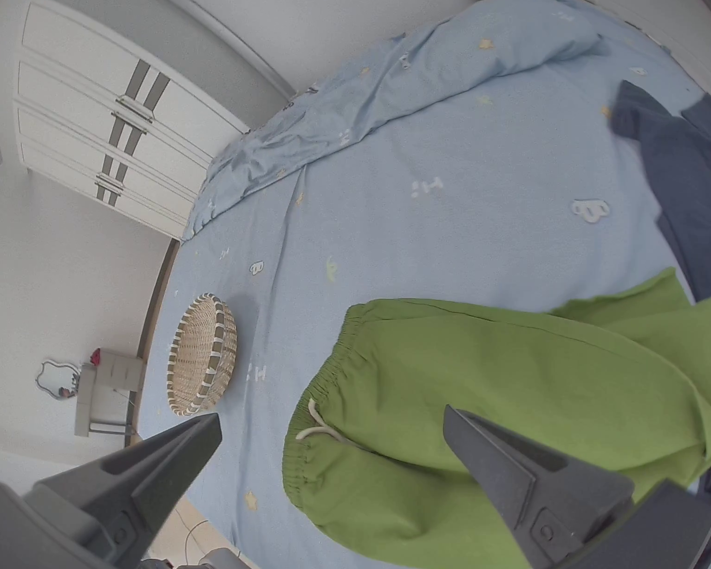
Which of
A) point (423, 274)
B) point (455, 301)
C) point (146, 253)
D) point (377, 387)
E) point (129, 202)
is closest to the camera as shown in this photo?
point (377, 387)

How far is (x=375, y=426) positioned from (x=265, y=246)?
1.519ft

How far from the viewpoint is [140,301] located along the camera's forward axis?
2223 millimetres

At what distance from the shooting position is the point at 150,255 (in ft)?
7.74

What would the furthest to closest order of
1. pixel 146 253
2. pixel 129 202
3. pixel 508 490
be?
pixel 146 253, pixel 129 202, pixel 508 490

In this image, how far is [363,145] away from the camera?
0.49 m

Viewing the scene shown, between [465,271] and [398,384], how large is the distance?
6.10 inches

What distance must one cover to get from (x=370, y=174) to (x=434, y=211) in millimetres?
166

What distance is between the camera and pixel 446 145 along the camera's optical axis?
1.207 feet

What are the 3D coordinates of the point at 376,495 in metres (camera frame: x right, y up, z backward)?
(0.024, -0.187, -0.170)

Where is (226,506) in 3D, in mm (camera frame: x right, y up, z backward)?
(-242, -437, -318)

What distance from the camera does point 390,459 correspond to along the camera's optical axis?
0.21 meters

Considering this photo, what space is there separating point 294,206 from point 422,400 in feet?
1.58

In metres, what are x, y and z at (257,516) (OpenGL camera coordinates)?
(-0.155, -0.397, -0.283)

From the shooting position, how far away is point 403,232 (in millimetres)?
352

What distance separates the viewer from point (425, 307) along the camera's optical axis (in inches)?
10.53

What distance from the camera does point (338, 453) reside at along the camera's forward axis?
0.695 ft

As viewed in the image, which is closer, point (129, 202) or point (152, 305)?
point (129, 202)

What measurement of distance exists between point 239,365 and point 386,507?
15.13 inches

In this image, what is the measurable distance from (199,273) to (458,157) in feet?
2.72

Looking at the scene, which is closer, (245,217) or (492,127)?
(492,127)

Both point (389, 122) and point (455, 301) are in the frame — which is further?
point (389, 122)

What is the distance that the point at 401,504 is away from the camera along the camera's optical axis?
0.16 metres
